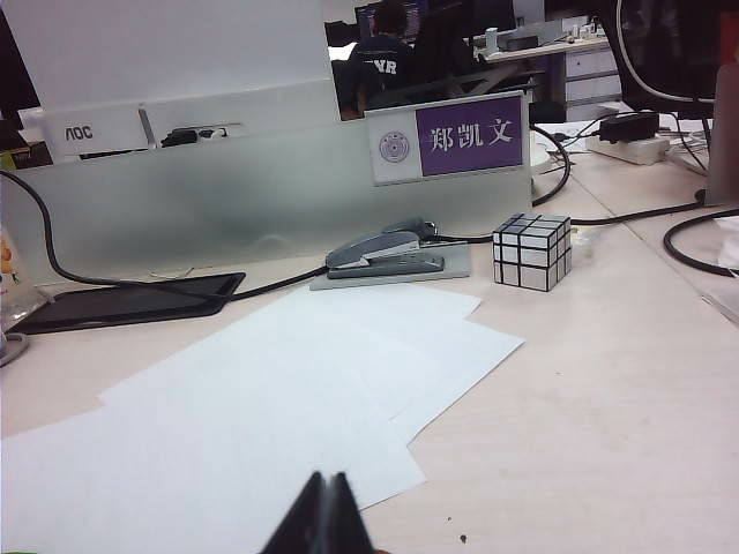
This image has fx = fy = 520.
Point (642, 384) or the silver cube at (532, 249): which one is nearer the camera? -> Point (642, 384) sits closer.
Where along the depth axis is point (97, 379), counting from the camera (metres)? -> About 0.494 m from the camera.
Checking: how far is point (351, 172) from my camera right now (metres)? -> I'd say 0.656 m.
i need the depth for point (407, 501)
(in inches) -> 12.1 in, roughly.
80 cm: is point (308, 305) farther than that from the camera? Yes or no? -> No.
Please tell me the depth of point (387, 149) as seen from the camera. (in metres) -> 0.639 m or so.
